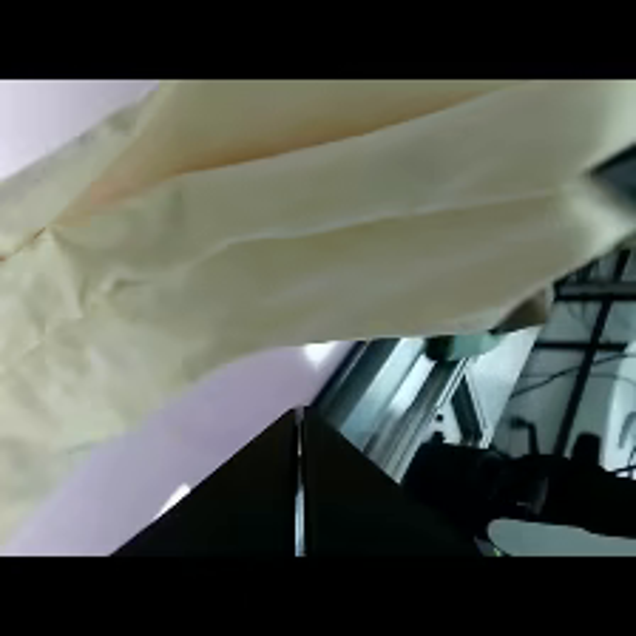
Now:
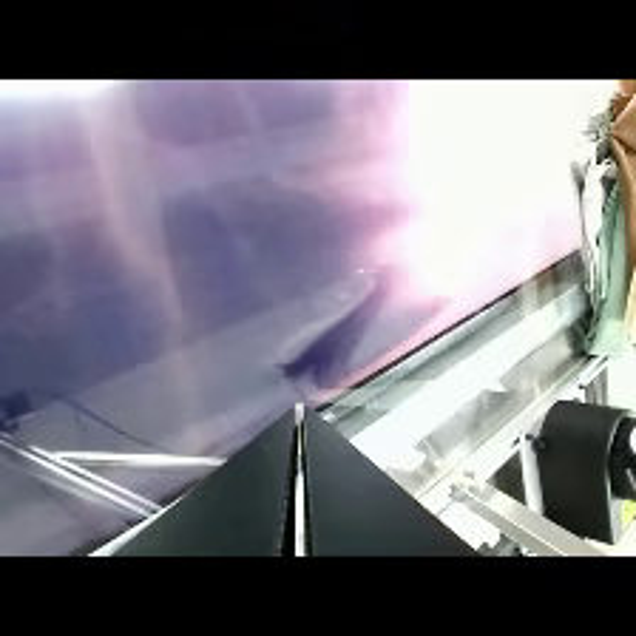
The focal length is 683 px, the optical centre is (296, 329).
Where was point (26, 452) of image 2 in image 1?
out of view
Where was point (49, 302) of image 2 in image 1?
out of view
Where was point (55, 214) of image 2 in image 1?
out of view
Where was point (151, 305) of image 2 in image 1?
out of view
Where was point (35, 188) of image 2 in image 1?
out of view
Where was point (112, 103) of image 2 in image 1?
out of view
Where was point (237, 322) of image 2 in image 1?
out of view
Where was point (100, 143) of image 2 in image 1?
out of view
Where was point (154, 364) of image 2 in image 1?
out of view
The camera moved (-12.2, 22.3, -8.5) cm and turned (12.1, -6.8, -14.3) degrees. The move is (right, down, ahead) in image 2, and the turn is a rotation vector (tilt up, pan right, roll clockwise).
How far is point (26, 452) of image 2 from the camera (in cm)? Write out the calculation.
In image 1: out of view, so can't triangulate
Depth by eye ≈ 36.0 cm
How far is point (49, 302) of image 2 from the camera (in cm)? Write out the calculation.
In image 1: out of view, so can't triangulate
Depth by eye ≈ 35.9 cm
